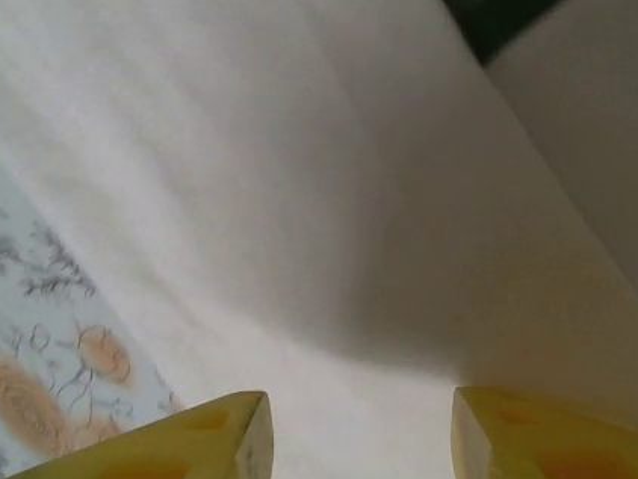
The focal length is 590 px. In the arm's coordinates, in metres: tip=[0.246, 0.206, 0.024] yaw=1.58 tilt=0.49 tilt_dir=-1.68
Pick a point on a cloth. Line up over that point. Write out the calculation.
Cloth: pixel (210, 62)
Where the gripper would land: (396, 368)
Offset right in the picture ≈ -0.033 m
Offset up in the picture ≈ 0.051 m
Picture right, in the arm's axes = (cos(yaw), sin(yaw)) = (cos(1.58), sin(1.58)) = (-0.009, 1.000)
Picture up, in the arm's axes = (-sin(yaw), cos(yaw)) = (-1.000, -0.009)
Move = offset right × picture right + offset up × picture up = -0.033 × (-0.009, 1.000) + 0.051 × (-1.000, -0.009) = (-0.051, -0.033) m
Goal = tip + move = (0.246, 0.206) + (-0.051, -0.033) = (0.195, 0.173) m
Length of the move = √((-0.051)² + (-0.033)²) = 0.061 m
Lined up already (within 0.02 m)? 0.061 ≥ 0.02, so no
